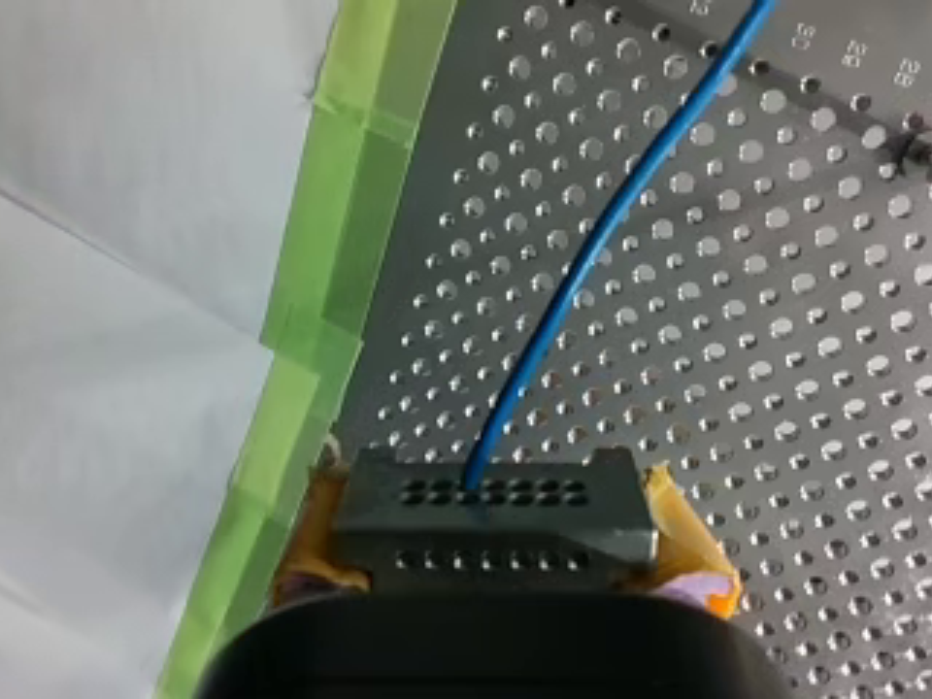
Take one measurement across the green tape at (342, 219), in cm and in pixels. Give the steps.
Real size: about 4.8 cm
Edges: (263, 335), (353, 360)
Size in the image = sqrt((353 - 263)^2 + (360 - 335)^2) = 93 px
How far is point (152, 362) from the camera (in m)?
0.462
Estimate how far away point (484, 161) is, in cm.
37.8
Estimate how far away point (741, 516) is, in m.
0.391
